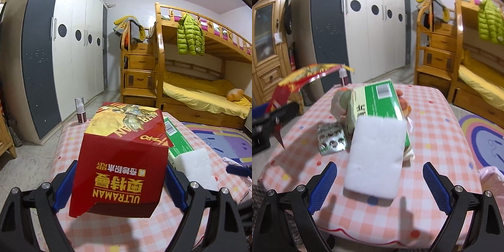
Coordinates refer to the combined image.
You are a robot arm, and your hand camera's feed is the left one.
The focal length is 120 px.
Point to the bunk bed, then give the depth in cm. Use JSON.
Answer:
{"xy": [207, 97], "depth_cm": 135.6}

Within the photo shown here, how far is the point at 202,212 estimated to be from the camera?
0.149 feet

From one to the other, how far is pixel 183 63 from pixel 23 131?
307.9 cm

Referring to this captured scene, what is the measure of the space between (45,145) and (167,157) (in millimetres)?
1162

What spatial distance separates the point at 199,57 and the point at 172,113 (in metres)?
2.004

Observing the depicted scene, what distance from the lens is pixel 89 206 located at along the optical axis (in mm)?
83

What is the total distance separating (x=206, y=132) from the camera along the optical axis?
3.905ft

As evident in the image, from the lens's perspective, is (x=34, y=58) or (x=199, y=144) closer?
(x=199, y=144)

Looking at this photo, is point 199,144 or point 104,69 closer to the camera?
point 199,144

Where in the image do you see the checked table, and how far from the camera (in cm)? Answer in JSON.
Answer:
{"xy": [66, 139], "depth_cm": 33.3}

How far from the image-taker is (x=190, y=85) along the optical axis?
202.3 centimetres

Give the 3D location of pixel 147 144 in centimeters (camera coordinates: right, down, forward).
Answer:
(1.8, 1.5, 10.1)

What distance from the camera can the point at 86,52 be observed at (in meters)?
1.490

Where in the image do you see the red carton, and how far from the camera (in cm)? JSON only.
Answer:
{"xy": [120, 164], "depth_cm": 9.4}

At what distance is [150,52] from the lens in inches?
76.23

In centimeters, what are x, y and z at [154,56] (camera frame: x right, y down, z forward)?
(49.1, -116.8, 171.2)

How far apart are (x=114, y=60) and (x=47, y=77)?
6.519 feet

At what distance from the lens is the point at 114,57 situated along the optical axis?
2.443 meters

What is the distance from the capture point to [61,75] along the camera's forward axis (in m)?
1.082

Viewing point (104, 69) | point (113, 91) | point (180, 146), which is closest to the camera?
point (180, 146)
